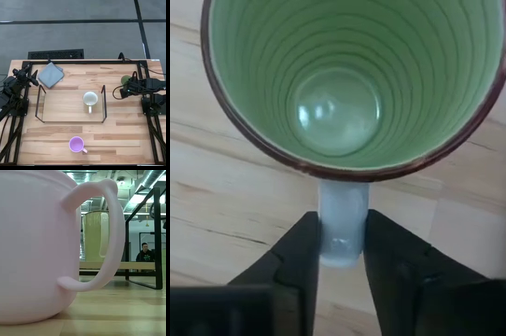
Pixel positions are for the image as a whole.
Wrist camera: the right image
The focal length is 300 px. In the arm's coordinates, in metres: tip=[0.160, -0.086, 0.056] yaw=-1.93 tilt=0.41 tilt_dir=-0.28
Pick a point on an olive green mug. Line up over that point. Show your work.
Olive green mug: pixel (354, 84)
Spot straight below the gripper: (337, 221)
Error right in the picture ≈ 0.011 m
Error up in the picture ≈ 0.063 m
Picture right, in the arm's axes = (cos(yaw), sin(yaw)) = (cos(-1.93), sin(-1.93)) = (-0.352, -0.936)
Picture up, in the arm's axes = (-sin(yaw), cos(yaw)) = (0.936, -0.352)
Move = error right * picture right + error up * picture up = 0.011 * (-0.352, -0.936) + 0.063 * (0.936, -0.352) = (0.055, -0.032) m
Goal = tip + move = (0.160, -0.086) + (0.055, -0.032) = (0.215, -0.118) m
Distance to move = sqrt(0.055^2 + (-0.032)^2) = 0.064 m
Lined up before the move (within 0.02 m)? 0.064 >= 0.02, so no
